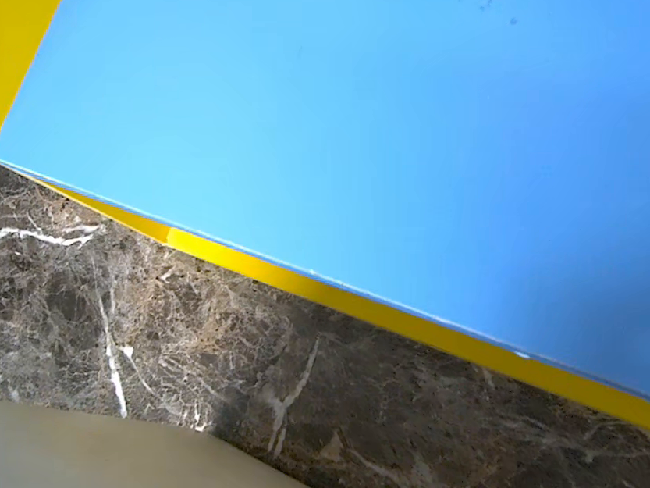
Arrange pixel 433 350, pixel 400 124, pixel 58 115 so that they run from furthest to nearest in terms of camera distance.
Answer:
pixel 433 350
pixel 58 115
pixel 400 124

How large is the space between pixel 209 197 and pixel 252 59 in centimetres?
5.6

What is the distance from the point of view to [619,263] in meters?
0.150

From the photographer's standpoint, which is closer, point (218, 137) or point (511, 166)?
point (511, 166)

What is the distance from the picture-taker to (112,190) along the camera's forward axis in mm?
222

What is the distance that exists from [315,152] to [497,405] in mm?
173

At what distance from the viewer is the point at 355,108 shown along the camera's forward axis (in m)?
0.194

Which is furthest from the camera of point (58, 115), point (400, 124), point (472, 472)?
point (472, 472)

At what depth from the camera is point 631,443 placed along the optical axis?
0.840ft

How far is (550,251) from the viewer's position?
158 millimetres

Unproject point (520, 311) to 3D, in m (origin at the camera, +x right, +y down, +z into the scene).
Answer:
(0.060, 0.019, 0.156)

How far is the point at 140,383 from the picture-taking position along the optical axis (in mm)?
359

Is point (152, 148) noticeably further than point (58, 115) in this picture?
No

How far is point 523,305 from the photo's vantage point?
6.14 inches

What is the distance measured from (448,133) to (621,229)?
0.061 metres

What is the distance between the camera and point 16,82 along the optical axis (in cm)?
25.5

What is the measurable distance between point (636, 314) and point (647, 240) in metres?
0.021

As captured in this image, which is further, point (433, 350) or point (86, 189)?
point (433, 350)

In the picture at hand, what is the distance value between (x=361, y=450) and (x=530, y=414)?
9.6 cm

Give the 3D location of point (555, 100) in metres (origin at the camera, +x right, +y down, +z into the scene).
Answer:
(0.076, -0.043, 0.170)

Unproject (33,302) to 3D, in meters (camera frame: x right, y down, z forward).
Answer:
(-0.222, 0.042, 0.409)

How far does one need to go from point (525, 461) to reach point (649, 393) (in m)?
0.148

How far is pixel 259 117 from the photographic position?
207mm
